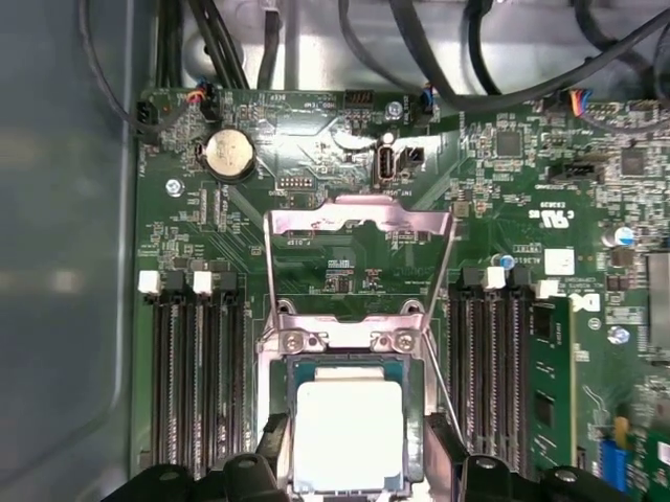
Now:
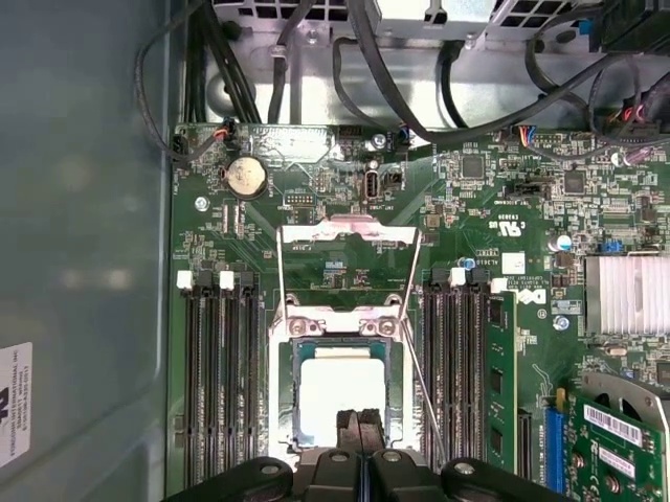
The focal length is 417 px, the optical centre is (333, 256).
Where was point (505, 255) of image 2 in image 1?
[548, 252]
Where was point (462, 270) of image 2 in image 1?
[500, 270]
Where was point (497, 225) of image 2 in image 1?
[539, 214]
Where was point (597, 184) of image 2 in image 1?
[661, 165]
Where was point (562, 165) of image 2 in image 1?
[618, 142]
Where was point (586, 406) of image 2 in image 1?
[662, 444]
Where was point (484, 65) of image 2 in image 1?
[519, 22]
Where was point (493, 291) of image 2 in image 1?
[539, 296]
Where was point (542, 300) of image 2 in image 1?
[595, 307]
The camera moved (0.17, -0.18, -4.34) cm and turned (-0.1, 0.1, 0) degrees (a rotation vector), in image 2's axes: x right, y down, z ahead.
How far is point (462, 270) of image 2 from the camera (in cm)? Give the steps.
In image 1: (500, 270)
Lens distortion: small
With the camera's turn undone = (500, 270) rotated by (0.1, -0.1, 0) degrees = (499, 269)
Shift in x = 499 - 462 = 37 px
Pixels from centre = 499 - 333 = 166 px
Depth = (focal length * move right - pixels from centre * move ahead) / shift = (417 * 0.17 - 166 * (-4.34)) / 37 = (70.89 - (-720.44)) / 37 = 791.33 / 37 = 21.4 cm
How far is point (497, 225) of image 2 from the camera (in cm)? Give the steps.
In image 1: (539, 214)
Lens distortion: small
With the camera's turn undone = (539, 214) rotated by (0.1, -0.1, 0) degrees = (538, 213)
Shift in x = 538 - 497 = 41 px
Pixels from centre = 538 - 333 = 205 px
Depth = (focal length * move right - pixels from centre * move ahead) / shift = (417 * 0.17 - 205 * (-4.34)) / 41 = (70.89 - (-889.7)) / 41 = 960.59 / 41 = 23.4 cm
